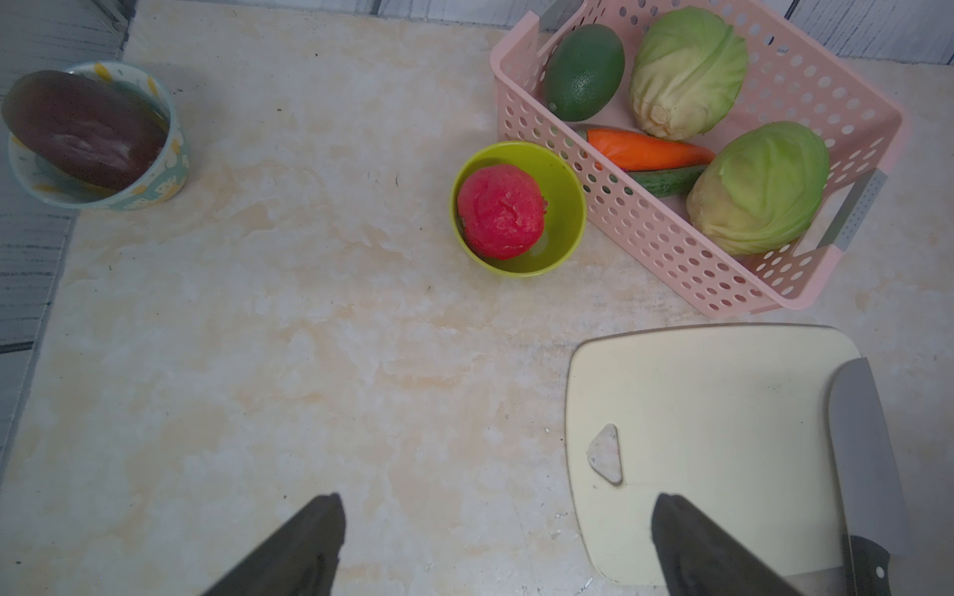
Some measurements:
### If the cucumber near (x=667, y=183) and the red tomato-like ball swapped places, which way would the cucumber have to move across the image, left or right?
left

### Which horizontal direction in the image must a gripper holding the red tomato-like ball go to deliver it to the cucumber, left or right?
right

